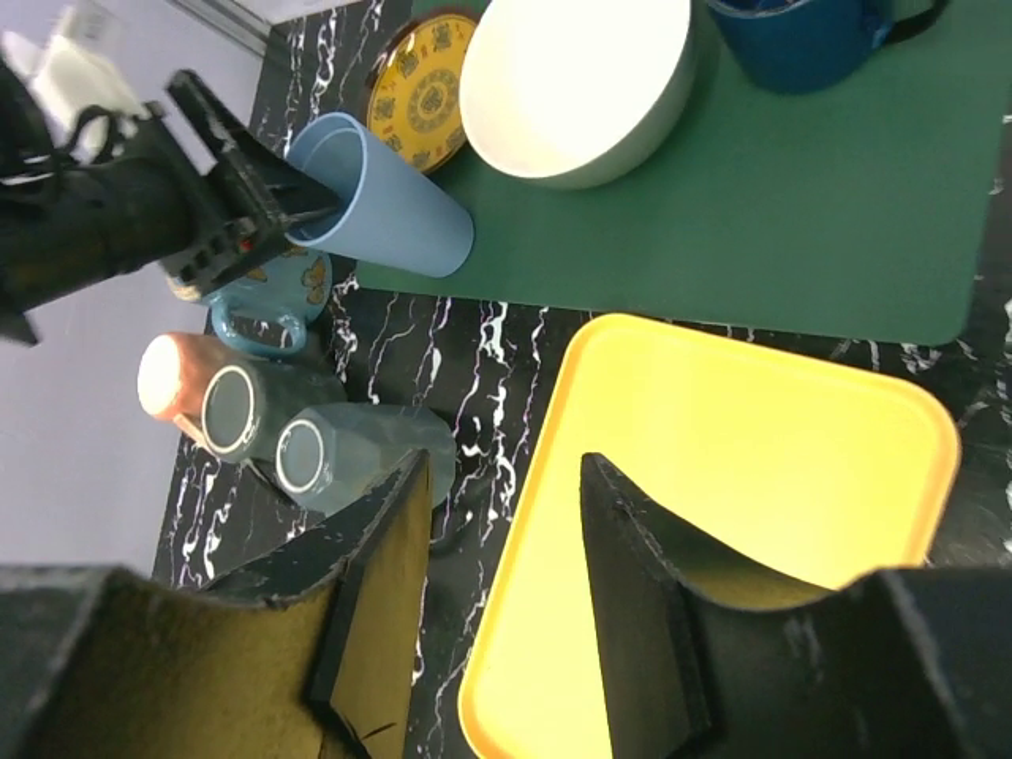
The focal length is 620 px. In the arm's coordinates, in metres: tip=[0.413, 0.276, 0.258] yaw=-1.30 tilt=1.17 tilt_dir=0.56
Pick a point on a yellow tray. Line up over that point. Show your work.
Yellow tray: at (816, 465)
Going straight down, the gripper lands at: (753, 493)
Gap right in the picture ≈ 0.034 m
Gap up in the picture ≈ 0.014 m
Picture right, in the arm's axes = (cos(yaw), sin(yaw)) = (cos(-1.30), sin(-1.30)) = (0.267, -0.964)
Picture up, in the arm's axes = (-sin(yaw), cos(yaw)) = (0.964, 0.267)
Move = gap right * picture right + gap up * picture up = 0.034 * (0.267, -0.964) + 0.014 * (0.964, 0.267) = (0.023, -0.029) m
Target = tip + move = (0.413, 0.276) + (0.023, -0.029) = (0.436, 0.247) m
Length of the move = sqrt(0.023^2 + (-0.029)^2) = 0.037 m
Already lined up (within 0.02 m)? 0.037 >= 0.02, so no
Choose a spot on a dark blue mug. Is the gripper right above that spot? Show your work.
Dark blue mug: at (796, 46)
Going straight down, the gripper lands at: (753, 493)
Gap right in the picture ≈ 0.055 m
Gap up in the picture ≈ 0.222 m
Picture right, in the arm's axes = (cos(yaw), sin(yaw)) = (cos(-1.30), sin(-1.30)) = (0.267, -0.964)
Picture up, in the arm's axes = (-sin(yaw), cos(yaw)) = (0.964, 0.267)
Move = gap right * picture right + gap up * picture up = 0.055 * (0.267, -0.964) + 0.222 * (0.964, 0.267) = (0.229, 0.006) m
Target = tip + move = (0.413, 0.276) + (0.229, 0.006) = (0.642, 0.282) m
Length of the move = sqrt(0.229^2 + 0.006^2) = 0.229 m
Lined up (within 0.02 m)? 0.229 >= 0.02, so no
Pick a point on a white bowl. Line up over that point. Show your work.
White bowl: at (574, 90)
Going straight down, the gripper lands at: (753, 493)
Gap right in the picture ≈ -0.084 m
Gap up in the picture ≈ 0.270 m
Picture right, in the arm's axes = (cos(yaw), sin(yaw)) = (cos(-1.30), sin(-1.30)) = (0.267, -0.964)
Picture up, in the arm's axes = (-sin(yaw), cos(yaw)) = (0.964, 0.267)
Move = gap right * picture right + gap up * picture up = -0.084 * (0.267, -0.964) + 0.270 * (0.964, 0.267) = (0.238, 0.153) m
Target = tip + move = (0.413, 0.276) + (0.238, 0.153) = (0.651, 0.429) m
Length of the move = sqrt(0.238^2 + 0.153^2) = 0.283 m
Already lined up (within 0.02 m)? 0.283 >= 0.02, so no
